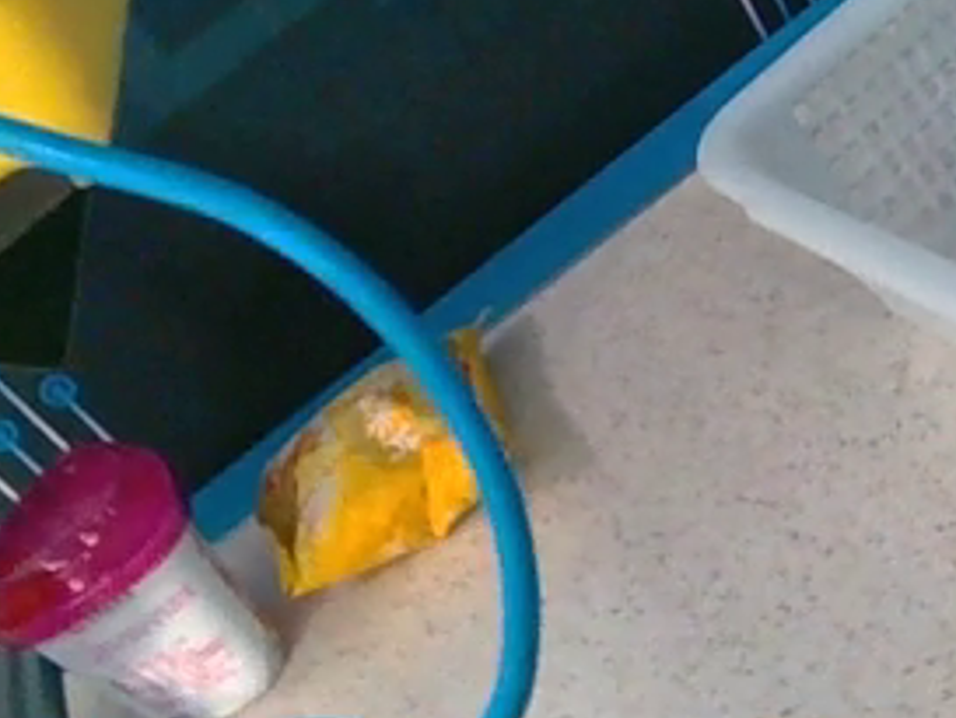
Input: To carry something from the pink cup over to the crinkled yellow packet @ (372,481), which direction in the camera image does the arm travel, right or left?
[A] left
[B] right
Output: B
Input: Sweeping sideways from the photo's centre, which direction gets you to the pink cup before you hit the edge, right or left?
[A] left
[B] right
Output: A
